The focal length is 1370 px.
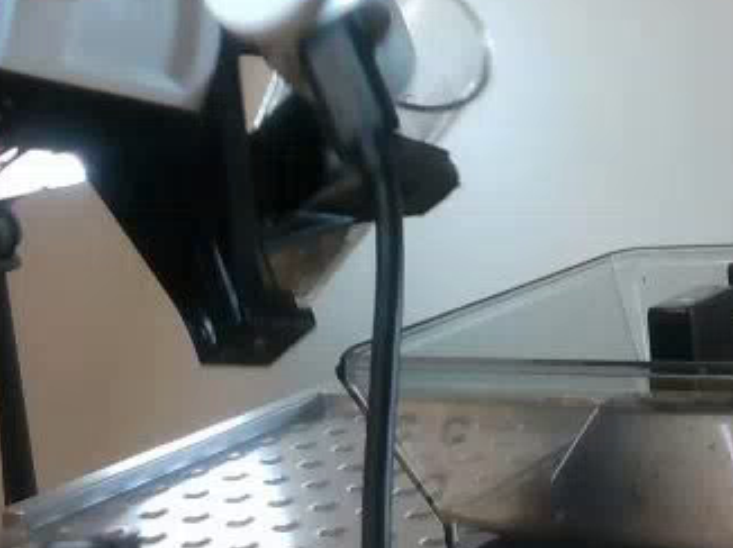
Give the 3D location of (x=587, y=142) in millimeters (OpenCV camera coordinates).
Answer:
(194, -116, 1195)

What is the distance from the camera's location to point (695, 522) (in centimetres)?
29.4

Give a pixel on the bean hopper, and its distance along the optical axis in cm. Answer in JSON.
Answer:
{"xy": [729, 409], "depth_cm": 27.7}

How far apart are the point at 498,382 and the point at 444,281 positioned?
100.9 centimetres

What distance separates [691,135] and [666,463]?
2.899ft

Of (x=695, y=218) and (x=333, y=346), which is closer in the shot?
(x=695, y=218)

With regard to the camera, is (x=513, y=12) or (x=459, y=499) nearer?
(x=459, y=499)

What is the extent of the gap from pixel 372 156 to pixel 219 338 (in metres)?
0.088

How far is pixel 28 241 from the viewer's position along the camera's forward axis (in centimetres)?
163.4

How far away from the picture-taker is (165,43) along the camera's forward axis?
0.301m

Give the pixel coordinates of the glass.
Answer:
[435, 48]

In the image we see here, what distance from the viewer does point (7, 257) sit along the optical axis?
3.764 feet

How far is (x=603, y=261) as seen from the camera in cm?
43.2

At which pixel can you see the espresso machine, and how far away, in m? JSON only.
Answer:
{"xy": [210, 519], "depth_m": 0.413}

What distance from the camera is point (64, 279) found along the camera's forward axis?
1610 millimetres

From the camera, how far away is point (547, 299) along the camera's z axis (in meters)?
0.402

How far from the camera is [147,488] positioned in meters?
0.459

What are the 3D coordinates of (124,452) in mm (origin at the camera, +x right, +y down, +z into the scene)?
(-271, 202, 1584)

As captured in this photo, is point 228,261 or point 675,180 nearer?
point 228,261

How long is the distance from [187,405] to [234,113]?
123.1 cm
